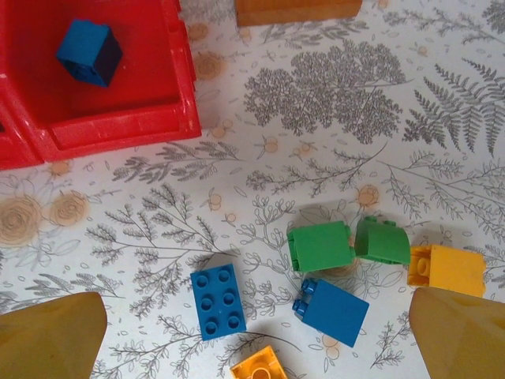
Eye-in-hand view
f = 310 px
[INFO] the blue lego side relative to gripper (left/right): left
[INFO] the blue lego depth along approach from the jaw tips: 0.202 meters
[INFO] Vertical gripper aim correction toward the blue lego (wrist cam): up
